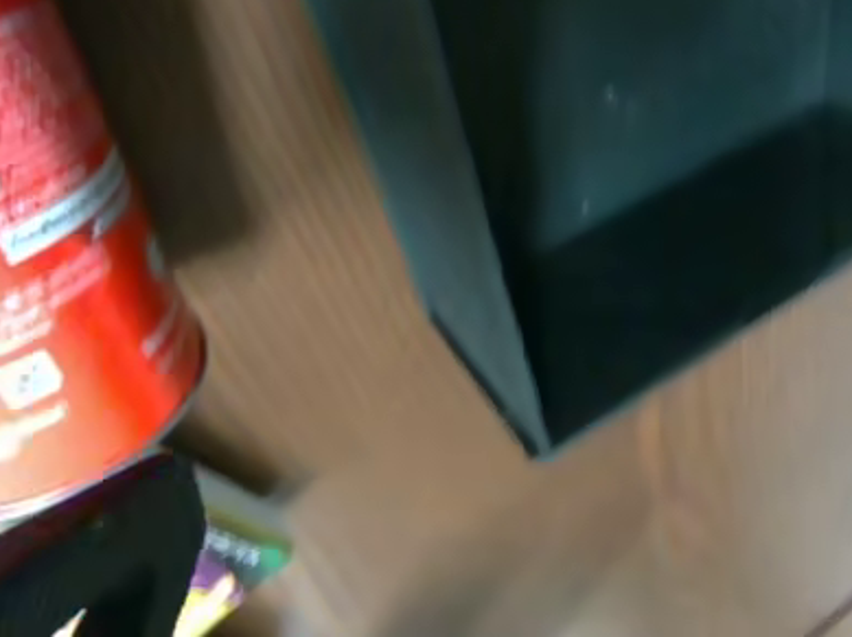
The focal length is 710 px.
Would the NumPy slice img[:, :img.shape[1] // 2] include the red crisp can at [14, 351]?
Yes
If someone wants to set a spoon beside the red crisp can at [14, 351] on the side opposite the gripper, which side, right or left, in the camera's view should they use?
Left
